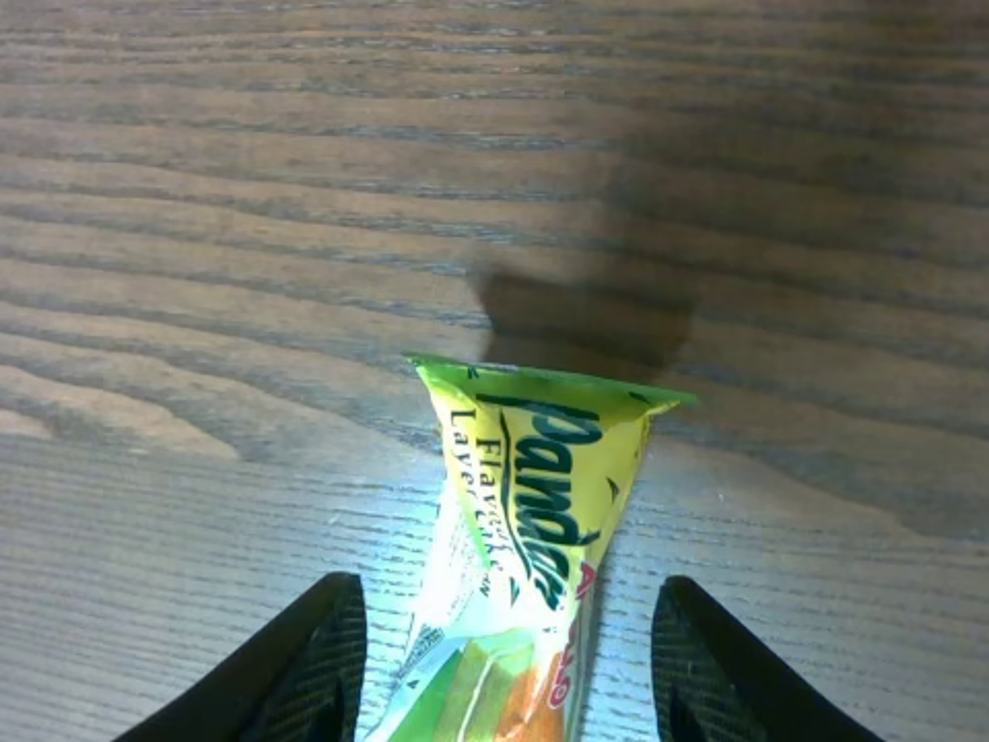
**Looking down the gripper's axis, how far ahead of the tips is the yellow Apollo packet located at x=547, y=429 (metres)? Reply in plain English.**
The remaining forward travel before the fingers are even with the yellow Apollo packet located at x=547, y=429 is 0.035 metres.

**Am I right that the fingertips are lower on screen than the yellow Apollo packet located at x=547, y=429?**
Yes.

